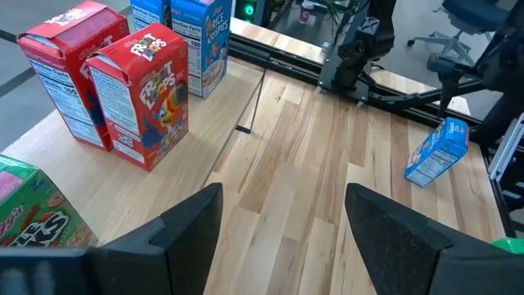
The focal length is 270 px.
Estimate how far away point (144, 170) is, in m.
0.279
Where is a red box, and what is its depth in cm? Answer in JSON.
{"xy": [139, 66], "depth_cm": 19.5}
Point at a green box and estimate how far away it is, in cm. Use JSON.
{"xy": [42, 222], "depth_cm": 15.8}
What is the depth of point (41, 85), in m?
1.562
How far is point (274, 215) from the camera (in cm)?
43.6
